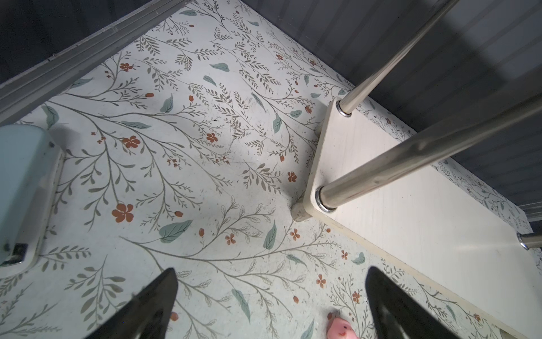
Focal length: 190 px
**Question:** Depth of the pink toy from the viewer? Give it in centimetres.
**Answer:** approx. 21.6 centimeters

**Question:** Sideways distance, fingertips to the pink toy? Give it in centimetres.
**Answer:** right: 7.9 centimeters

**Question:** What's the image-vertical offset of the pink toy from the gripper's line in the wrist camera? Give it in centimetres.
**Answer:** down: 15.7 centimeters

